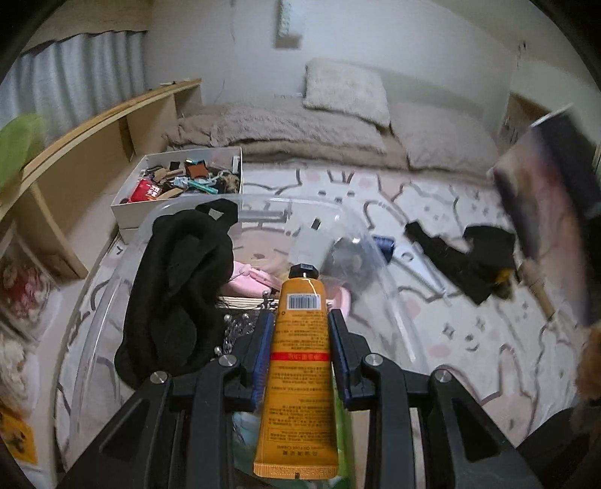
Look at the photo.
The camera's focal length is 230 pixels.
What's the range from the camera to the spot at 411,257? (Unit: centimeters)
~49.6 cm
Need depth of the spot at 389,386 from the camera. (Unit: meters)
~0.062 m
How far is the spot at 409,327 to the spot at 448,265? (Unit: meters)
~0.370 m
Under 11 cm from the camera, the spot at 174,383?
Yes
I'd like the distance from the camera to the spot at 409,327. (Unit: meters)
~0.169 m
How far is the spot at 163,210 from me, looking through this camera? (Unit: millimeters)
~243 mm
